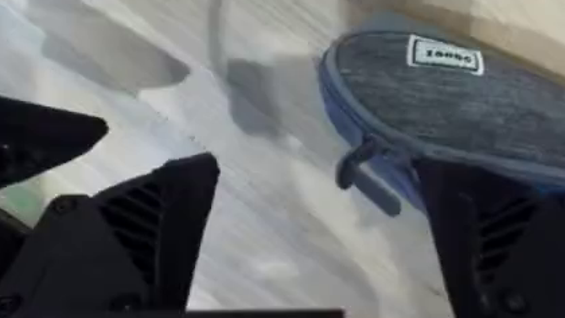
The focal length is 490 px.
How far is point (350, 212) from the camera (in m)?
0.34
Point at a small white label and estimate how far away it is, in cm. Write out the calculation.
Location: (429, 51)
Edges: (407, 49), (482, 60)
Size in pixels = sqrt((482 - 407)^2 + (60 - 49)^2) = 76 px
Real size ≈ 3.7 cm
Distance = focal length * real size / size in pixels = 490 * 3.7 / 76 = 23.9 cm
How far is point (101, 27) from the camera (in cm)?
30.6
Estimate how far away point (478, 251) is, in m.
0.13
